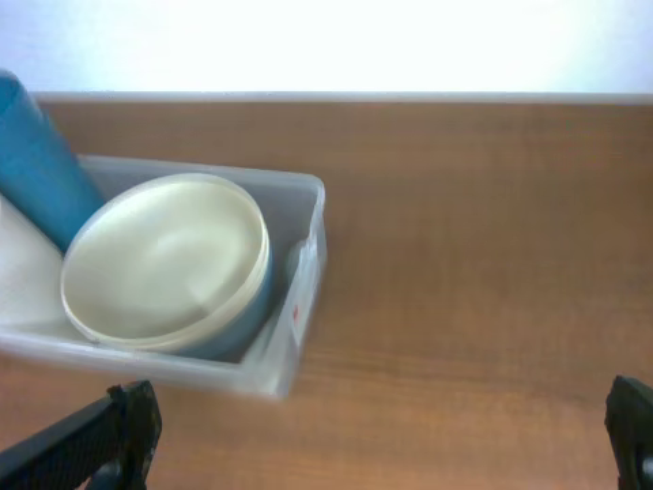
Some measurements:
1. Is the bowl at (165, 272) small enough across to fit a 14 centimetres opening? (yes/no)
no
